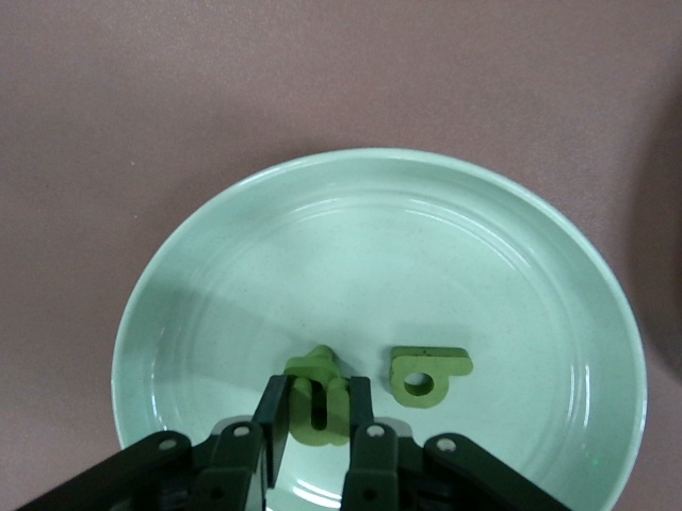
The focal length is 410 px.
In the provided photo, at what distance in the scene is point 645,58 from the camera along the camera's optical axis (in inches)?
5.74

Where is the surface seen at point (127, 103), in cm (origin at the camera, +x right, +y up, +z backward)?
(-8.3, 6.0, -15.7)

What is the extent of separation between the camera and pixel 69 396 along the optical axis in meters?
0.187

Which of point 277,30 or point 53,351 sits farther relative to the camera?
point 53,351

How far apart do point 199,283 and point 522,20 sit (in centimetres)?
15.3

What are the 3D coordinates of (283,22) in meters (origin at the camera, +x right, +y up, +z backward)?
(-0.022, 0.086, -0.148)

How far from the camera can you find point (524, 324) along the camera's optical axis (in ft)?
0.539

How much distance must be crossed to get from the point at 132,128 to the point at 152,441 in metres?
0.115

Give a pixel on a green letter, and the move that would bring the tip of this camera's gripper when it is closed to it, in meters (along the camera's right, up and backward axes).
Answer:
(315, 396), offset (0.000, 0.012, 0.013)

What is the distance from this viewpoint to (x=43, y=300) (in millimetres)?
177

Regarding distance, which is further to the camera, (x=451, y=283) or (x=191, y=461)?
(x=451, y=283)

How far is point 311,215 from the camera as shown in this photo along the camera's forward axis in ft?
0.514

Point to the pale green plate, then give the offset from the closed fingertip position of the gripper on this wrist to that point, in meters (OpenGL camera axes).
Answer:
[353,214], offset (0.014, 0.079, 0.008)

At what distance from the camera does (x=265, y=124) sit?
0.513 feet

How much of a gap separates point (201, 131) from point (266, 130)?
0.083 ft

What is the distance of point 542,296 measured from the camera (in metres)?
0.160

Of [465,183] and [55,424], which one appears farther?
[55,424]

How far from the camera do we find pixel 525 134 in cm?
15.3

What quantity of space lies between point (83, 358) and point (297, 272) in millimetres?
107
